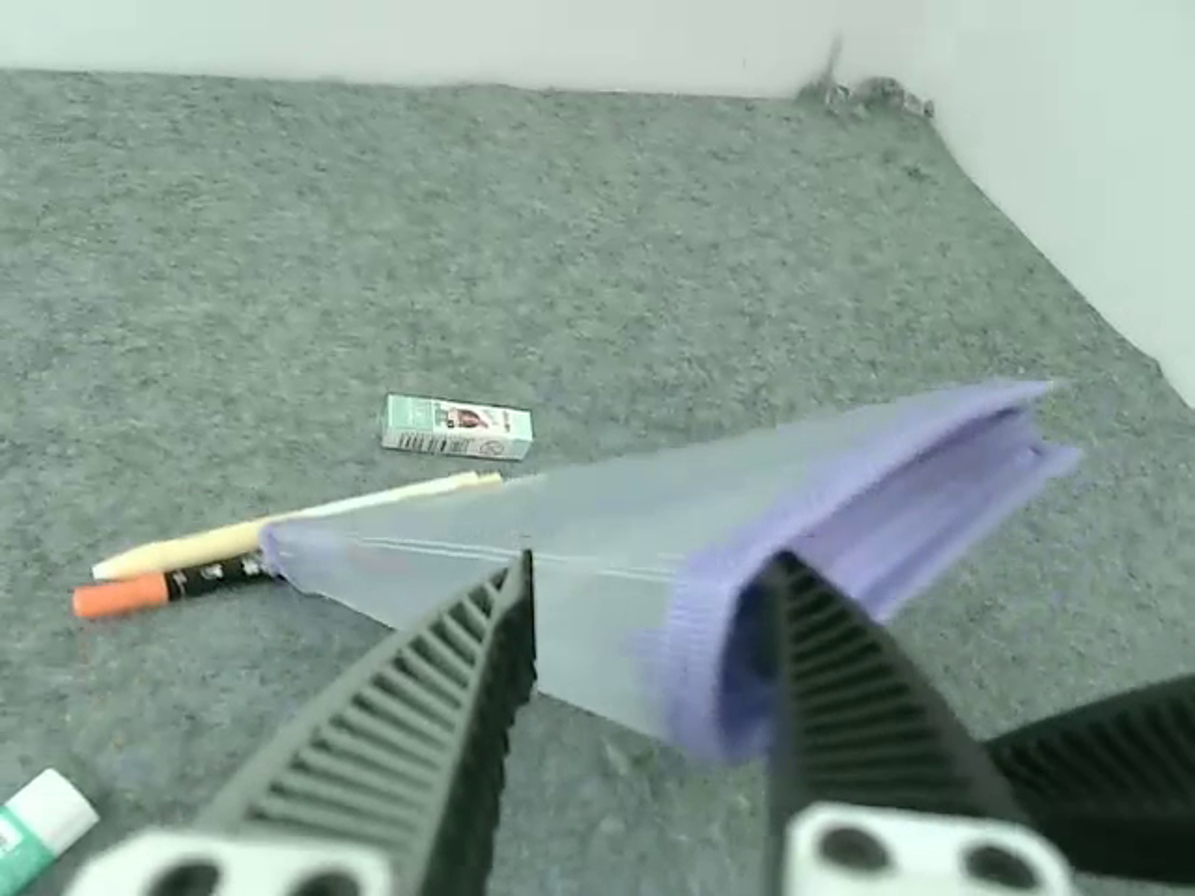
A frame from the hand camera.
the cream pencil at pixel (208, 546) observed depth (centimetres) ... 28
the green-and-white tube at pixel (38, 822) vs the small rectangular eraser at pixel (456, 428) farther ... small rectangular eraser
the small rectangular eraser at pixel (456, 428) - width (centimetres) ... 2
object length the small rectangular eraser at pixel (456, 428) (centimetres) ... 6
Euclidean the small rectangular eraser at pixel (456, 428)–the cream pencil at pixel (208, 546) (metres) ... 0.10
